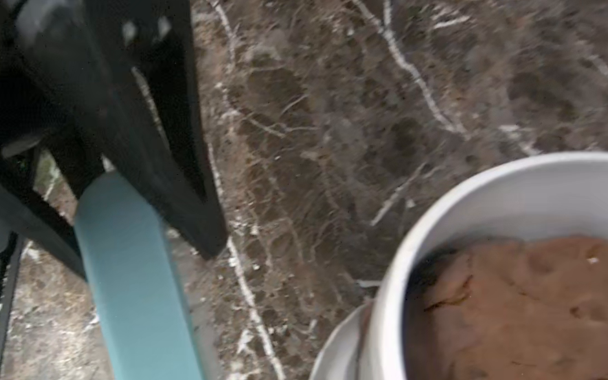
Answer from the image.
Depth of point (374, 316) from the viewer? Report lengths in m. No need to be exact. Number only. 0.22
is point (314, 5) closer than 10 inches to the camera No.
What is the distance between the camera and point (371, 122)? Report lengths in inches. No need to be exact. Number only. 20
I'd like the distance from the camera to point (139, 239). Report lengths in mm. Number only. 136
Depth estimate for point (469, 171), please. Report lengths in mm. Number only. 487
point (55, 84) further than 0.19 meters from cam No.
